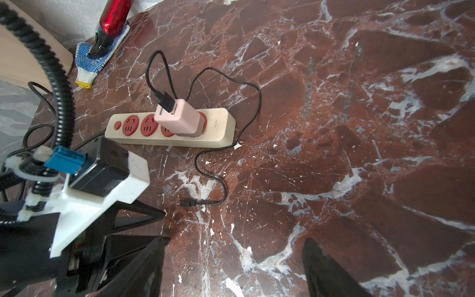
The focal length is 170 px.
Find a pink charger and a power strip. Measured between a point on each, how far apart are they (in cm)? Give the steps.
Pink charger: at (183, 121), depth ≈ 18.7 cm
Power strip: at (134, 128), depth ≈ 28.2 cm
Offset across the image ≈ 11.1 cm
Depth offset = 28.2 - 18.7 = 9.5 cm
Distance = √(offset across the image² + depth offset²) = √(11.1² + 9.5²) = 14.6 cm
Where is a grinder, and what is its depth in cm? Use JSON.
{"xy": [112, 20], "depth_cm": 43.4}
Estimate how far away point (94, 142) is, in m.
0.128
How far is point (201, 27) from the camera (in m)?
0.345
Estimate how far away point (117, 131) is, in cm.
30.0
